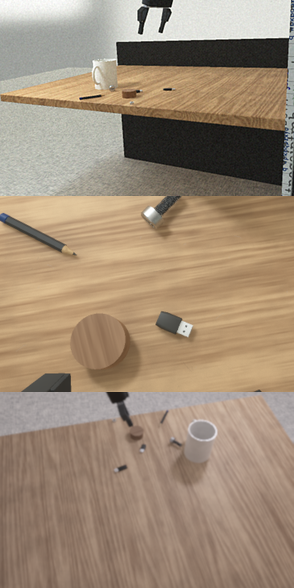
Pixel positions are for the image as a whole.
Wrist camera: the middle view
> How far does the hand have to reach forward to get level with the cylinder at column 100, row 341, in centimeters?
18.8 cm more.
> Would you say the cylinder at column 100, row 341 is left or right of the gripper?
left
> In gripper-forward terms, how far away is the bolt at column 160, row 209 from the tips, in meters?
Around 0.236 m to go.
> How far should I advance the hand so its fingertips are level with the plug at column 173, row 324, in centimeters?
Still 20.5 cm.
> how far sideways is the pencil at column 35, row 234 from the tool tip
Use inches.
Looks like 6.5 in left.
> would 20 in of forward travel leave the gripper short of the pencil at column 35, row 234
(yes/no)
no
